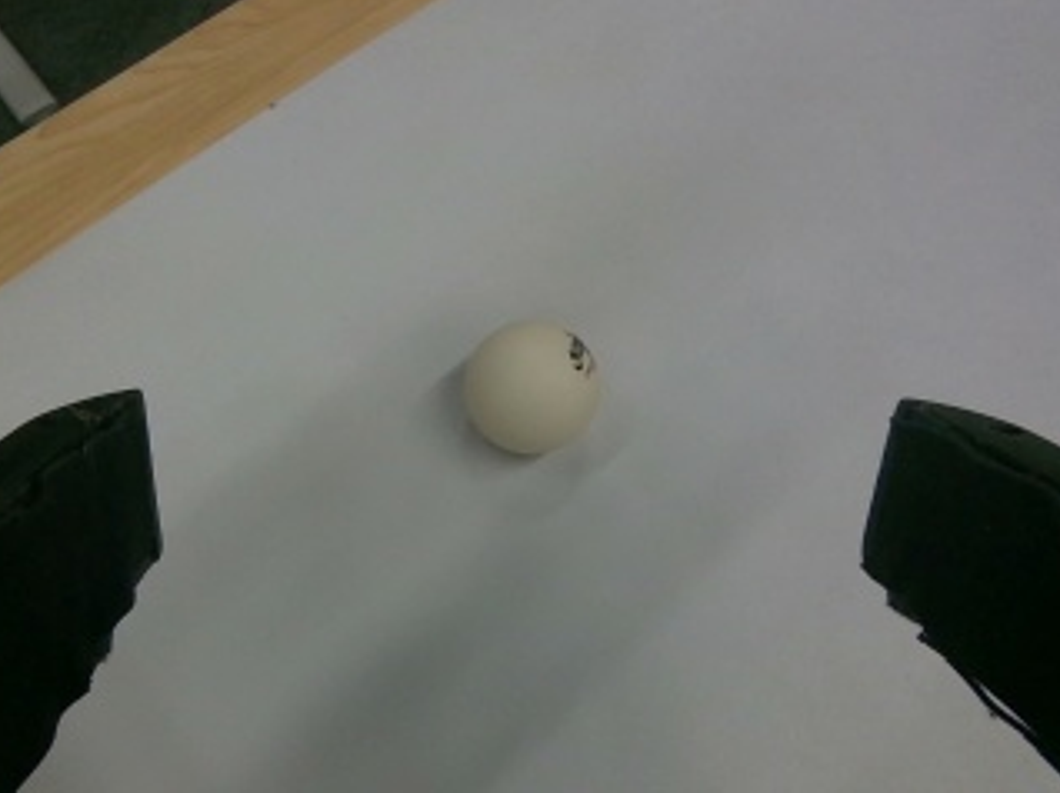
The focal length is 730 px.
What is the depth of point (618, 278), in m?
0.256
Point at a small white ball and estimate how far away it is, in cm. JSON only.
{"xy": [535, 388], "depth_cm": 20.2}
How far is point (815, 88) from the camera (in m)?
0.287
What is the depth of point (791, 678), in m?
0.196
